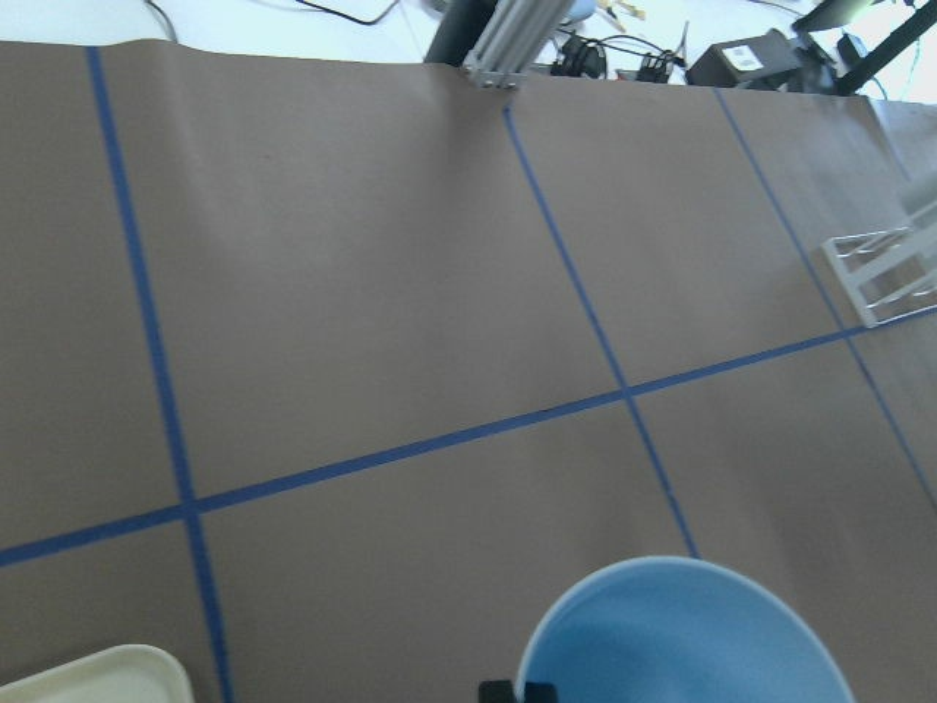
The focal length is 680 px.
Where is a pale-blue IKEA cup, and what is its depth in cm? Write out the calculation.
Pixel: (652, 629)
Opposite edges: (535, 629), (810, 629)
Span in the image = 810 − 535 = 275 px
Real span ≈ 7.3 cm
Distance = focal length × real span / span in the image = 680 × 7.3 / 275 = 18.1 cm
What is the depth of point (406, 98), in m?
0.69
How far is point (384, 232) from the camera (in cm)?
61.1
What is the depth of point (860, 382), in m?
0.84
